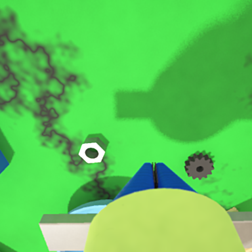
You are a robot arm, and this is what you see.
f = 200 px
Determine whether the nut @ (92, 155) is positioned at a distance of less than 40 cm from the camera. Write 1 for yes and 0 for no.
1
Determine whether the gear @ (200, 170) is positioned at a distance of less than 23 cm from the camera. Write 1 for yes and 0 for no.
1
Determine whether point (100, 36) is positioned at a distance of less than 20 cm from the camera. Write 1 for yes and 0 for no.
1
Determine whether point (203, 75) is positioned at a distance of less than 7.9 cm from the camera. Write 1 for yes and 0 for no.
0
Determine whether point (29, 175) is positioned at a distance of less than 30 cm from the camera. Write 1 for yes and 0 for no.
1
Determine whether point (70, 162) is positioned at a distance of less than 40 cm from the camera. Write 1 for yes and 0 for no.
1
